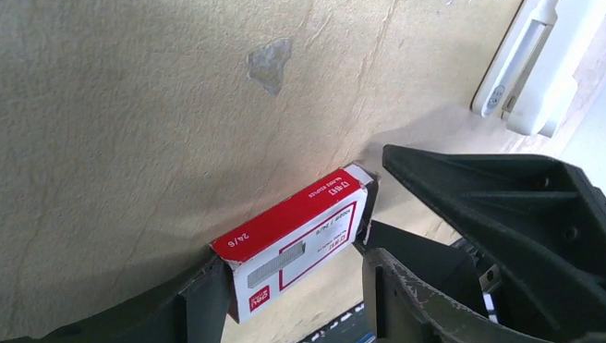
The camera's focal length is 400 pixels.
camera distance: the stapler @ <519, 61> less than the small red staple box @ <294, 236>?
Nope
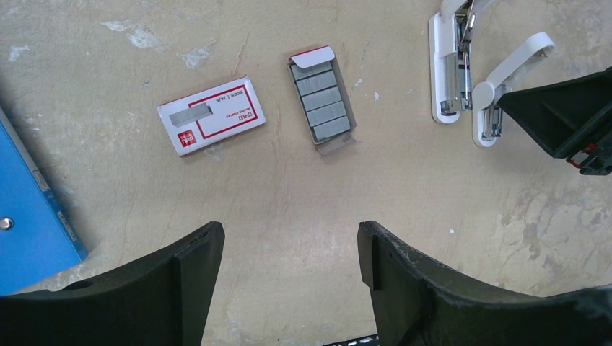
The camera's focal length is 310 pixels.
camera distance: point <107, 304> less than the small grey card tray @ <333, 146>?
Yep
